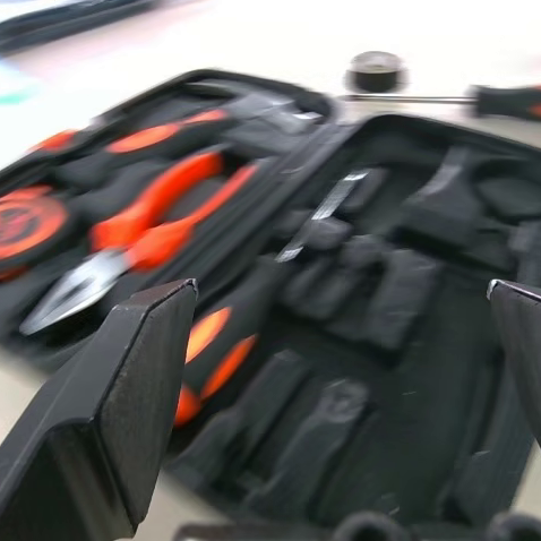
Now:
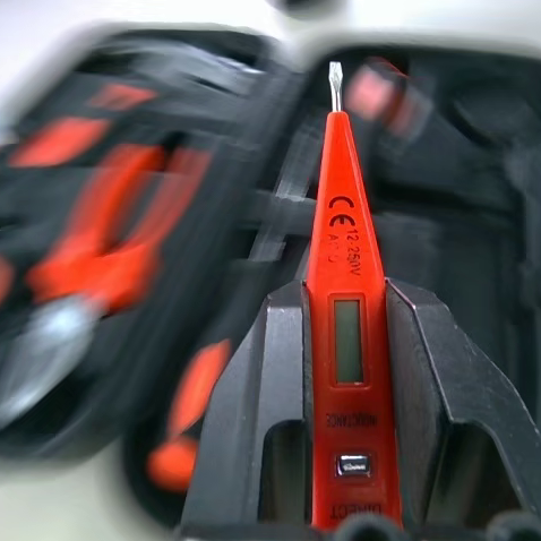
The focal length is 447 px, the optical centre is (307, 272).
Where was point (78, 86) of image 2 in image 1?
[168, 105]
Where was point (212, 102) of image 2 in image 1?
[272, 137]
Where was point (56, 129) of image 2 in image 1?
[139, 129]
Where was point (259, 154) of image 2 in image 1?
[300, 180]
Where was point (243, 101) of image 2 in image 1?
[299, 141]
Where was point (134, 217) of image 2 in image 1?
[181, 207]
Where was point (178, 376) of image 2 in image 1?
[180, 332]
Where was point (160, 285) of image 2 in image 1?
[188, 257]
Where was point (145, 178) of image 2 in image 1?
[200, 180]
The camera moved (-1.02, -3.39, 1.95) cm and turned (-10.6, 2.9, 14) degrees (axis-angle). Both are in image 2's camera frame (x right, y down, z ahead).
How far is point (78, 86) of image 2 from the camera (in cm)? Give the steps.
Same point in image 1: (168, 105)
Lens distortion: small
Corrected for the turn = (168, 105) rotated by (10.6, -2.9, -14) degrees = (78, 46)
Shift in y = 46 - 86 = -40 px
Pixels from centre = 46 - 272 = -226 px
Depth = (focal length * move down - pixels from centre * move ahead) / shift = (447 * (-3.39) - (-226) * 1.95) / (-40) = (-1515.33 - (-440.7)) / (-40) = -1074.63 / (-40) = 26.9 cm
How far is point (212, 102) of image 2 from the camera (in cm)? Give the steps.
Same point in image 1: (272, 137)
Lens distortion: small
Corrected for the turn = (272, 137) rotated by (10.6, -2.9, -14) degrees = (201, 57)
Shift in y = 57 - 102 = -45 px
Pixels from centre = 57 - 272 = -215 px
Depth = (focal length * move down - pixels from centre * move ahead) / shift = (447 * (-3.39) - (-215) * 1.95) / (-45) = (-1515.33 - (-419.25)) / (-45) = -1096.08 / (-45) = 24.4 cm
